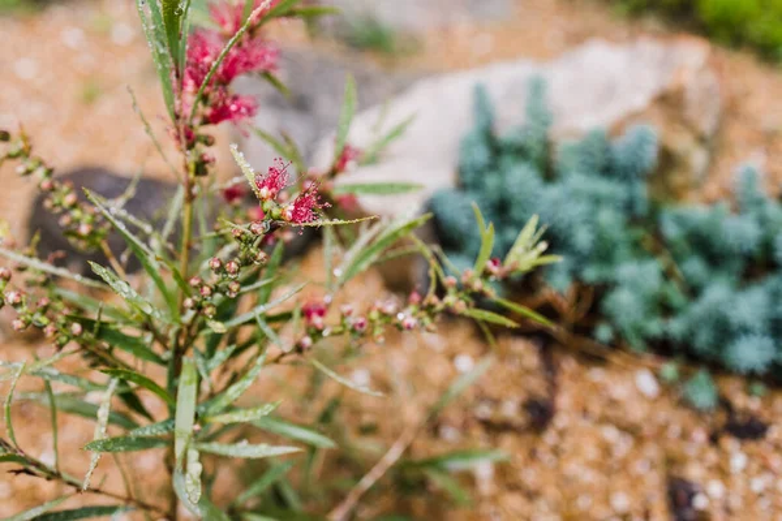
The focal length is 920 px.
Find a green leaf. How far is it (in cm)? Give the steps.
Pixel: (141, 255)
Edge pixels: (85, 189), (179, 319)
Size in the image = √((179 - 85)² + (319 - 189)²) = 160 px
Actual size ≈ 6.5 cm
Depth = focal length × actual size / size in the image = 920 × 6.5 / 160 = 37.4 cm
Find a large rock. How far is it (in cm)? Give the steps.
Pixel: (572, 106)
Edge pixels: (318, 149), (717, 86)
Size in the image = √((717 - 318)² + (149 - 86)²) = 404 px
Actual size ≈ 38.8 cm
Depth = focal length × actual size / size in the image = 920 × 38.8 / 404 = 88.4 cm
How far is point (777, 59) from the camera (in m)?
1.18
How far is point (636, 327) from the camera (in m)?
0.70
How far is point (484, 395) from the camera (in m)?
0.71
